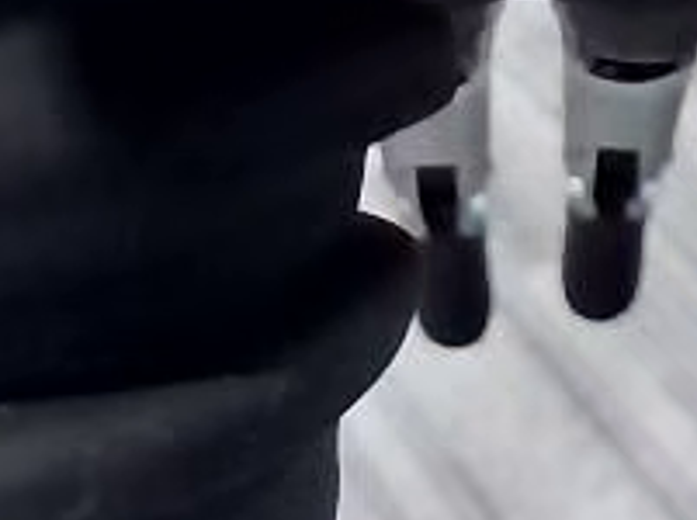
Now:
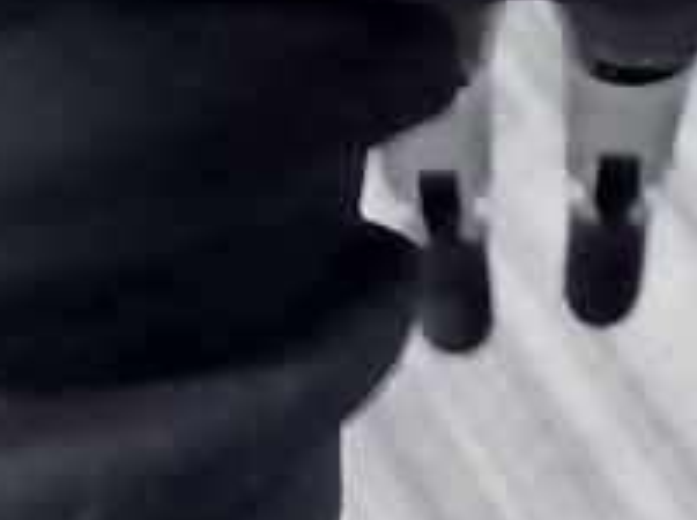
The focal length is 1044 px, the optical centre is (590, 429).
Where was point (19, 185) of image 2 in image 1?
on the gripper
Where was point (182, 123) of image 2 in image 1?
on the gripper
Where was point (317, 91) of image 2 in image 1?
on the gripper
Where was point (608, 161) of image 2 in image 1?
on the gripper
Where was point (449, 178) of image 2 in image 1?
on the gripper
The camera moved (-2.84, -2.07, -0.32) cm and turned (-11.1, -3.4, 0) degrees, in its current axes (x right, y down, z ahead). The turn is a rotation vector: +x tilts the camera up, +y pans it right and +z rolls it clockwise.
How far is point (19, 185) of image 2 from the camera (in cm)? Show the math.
In image 1: it moves with the camera, so can't triangulate
Estimated depth ~ 4.5 cm
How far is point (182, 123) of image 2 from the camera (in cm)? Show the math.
In image 1: it moves with the camera, so can't triangulate
Estimated depth ~ 4.8 cm
